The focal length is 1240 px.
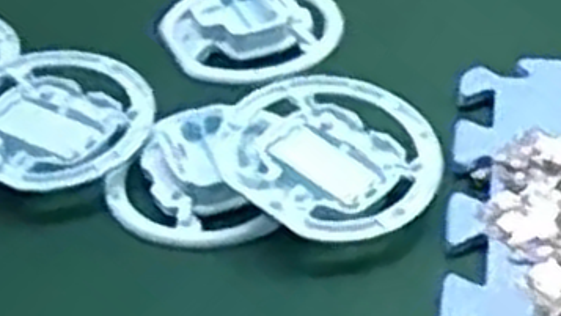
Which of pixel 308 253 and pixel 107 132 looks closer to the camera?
pixel 308 253

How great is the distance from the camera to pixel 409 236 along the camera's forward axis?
0.589 m

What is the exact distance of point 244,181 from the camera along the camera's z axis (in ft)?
2.023

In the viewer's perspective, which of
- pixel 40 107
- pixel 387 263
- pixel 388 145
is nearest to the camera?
pixel 387 263

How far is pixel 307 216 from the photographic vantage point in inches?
23.53

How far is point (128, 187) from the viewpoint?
26.00 inches

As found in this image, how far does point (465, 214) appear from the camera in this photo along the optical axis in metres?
0.594

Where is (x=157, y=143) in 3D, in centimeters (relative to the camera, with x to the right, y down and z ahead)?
(-6.4, -0.8, 66.0)

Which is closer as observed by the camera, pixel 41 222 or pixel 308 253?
pixel 308 253

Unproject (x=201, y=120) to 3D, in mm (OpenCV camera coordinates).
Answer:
(-42, -20, 671)

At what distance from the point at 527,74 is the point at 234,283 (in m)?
0.207

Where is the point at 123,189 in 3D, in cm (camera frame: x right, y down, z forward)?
(-8.2, 1.6, 65.8)

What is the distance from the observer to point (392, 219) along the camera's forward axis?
0.591 meters

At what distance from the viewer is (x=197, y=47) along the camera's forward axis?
0.759m

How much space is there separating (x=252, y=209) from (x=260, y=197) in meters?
0.016

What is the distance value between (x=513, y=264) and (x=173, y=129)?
0.690 ft

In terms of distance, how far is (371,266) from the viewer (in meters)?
0.582

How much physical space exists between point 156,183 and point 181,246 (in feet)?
0.126

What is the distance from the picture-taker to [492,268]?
1.844 feet

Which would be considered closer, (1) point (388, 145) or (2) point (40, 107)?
(1) point (388, 145)

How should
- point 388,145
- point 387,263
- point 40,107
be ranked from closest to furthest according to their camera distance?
point 387,263 < point 388,145 < point 40,107

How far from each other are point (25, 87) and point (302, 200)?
19.6cm

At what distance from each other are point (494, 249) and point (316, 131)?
0.118m
